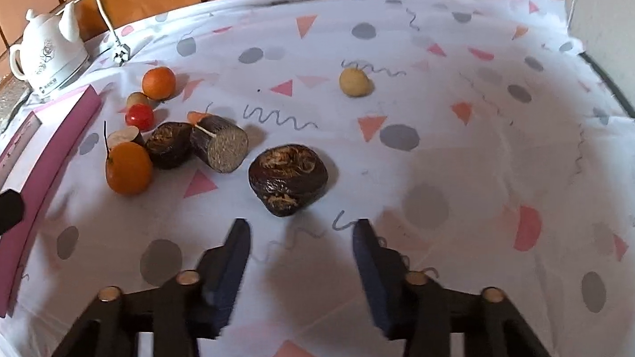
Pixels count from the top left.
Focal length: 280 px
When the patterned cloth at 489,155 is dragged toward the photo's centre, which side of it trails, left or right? Right
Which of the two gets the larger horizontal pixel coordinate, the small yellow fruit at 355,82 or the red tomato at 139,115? The small yellow fruit
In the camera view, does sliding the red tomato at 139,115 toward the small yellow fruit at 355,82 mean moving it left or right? Right
